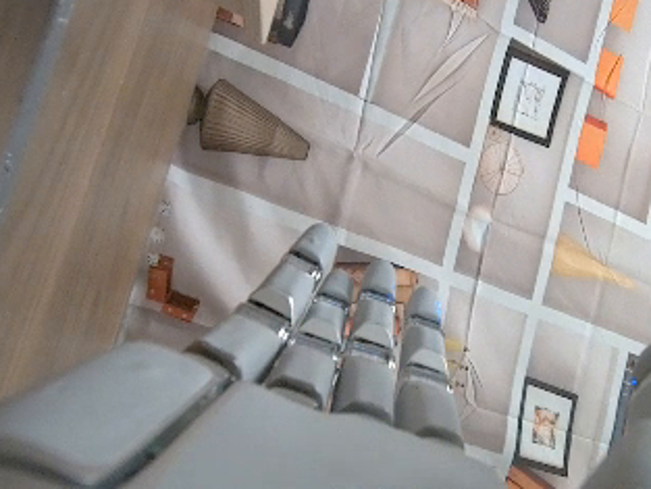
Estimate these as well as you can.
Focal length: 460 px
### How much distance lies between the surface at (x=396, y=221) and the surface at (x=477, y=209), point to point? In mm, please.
115 mm

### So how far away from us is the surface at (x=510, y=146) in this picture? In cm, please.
61.8 cm

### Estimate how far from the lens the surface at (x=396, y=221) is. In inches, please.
23.1 in

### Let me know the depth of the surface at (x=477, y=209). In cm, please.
60.2 cm

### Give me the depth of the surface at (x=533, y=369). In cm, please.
59.0 cm

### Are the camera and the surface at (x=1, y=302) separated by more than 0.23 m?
yes

